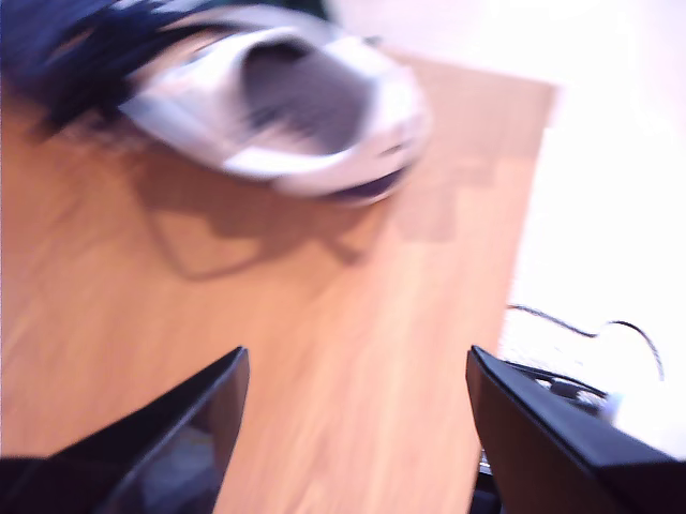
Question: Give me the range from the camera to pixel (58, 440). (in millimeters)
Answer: approximately 309 mm

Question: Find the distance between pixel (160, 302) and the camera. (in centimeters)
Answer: approximately 31.1 cm

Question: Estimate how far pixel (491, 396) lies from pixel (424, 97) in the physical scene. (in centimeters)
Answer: approximately 23.7 cm

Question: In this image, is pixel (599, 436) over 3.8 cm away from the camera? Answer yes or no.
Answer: yes

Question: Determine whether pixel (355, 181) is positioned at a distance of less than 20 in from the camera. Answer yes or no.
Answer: yes

